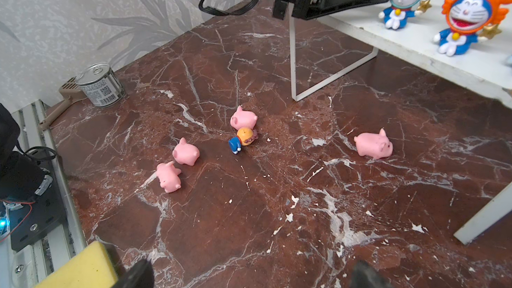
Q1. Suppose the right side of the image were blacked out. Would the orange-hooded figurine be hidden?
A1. Yes

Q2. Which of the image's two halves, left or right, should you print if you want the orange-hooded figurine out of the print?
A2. Left

